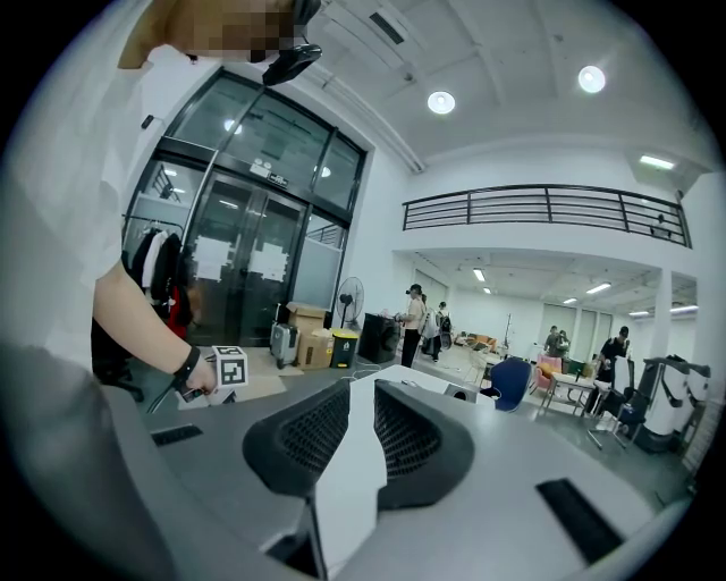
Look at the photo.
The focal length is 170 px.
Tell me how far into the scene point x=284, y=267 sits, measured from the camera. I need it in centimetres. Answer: around 256cm
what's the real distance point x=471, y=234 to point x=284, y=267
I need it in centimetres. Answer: around 325cm
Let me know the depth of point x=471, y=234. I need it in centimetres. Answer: around 267cm
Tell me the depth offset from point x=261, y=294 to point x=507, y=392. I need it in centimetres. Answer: around -125cm
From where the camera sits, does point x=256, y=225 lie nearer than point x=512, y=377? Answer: no
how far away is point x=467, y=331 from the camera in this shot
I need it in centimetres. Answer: around 582cm
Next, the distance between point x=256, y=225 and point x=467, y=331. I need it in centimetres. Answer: around 703cm
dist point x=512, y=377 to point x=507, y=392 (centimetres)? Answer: around 14cm
